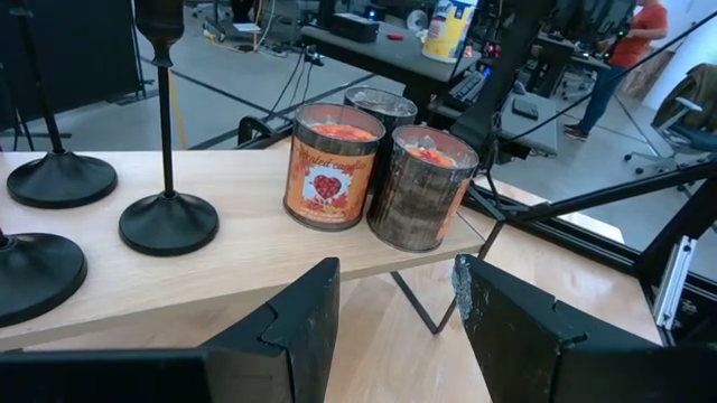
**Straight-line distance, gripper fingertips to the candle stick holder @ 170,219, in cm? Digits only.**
21.3

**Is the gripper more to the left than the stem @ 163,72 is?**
no

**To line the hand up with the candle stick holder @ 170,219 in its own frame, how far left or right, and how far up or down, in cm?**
left by 14.9 and down by 4.4

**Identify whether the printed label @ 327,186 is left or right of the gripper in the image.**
left

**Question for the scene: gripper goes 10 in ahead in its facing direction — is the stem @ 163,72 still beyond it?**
no

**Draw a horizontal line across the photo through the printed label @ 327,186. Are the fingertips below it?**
yes

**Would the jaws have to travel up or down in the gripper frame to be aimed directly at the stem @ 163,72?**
up

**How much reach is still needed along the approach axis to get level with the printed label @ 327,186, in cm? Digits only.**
18.4

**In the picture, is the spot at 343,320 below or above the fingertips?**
below

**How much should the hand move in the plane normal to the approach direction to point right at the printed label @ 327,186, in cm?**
left by 3.8 and down by 3.0

